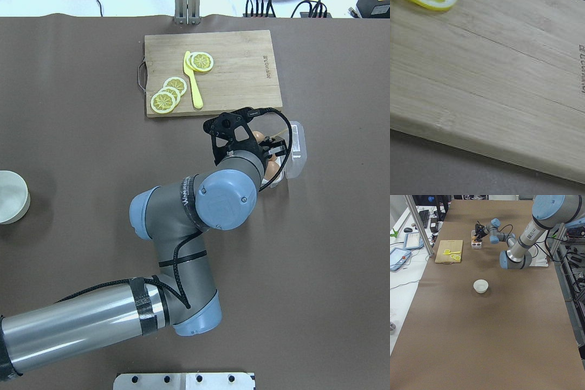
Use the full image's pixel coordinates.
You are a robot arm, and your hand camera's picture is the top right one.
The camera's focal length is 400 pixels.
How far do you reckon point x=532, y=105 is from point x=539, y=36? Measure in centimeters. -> Around 9.0 centimeters
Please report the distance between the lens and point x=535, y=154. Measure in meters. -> Around 0.296 meters
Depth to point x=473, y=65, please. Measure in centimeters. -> Around 32.8 centimeters
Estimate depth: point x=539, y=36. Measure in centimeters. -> Around 38.6 centimeters
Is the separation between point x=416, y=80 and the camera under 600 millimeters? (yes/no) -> Yes
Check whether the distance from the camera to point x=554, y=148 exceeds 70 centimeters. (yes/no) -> No
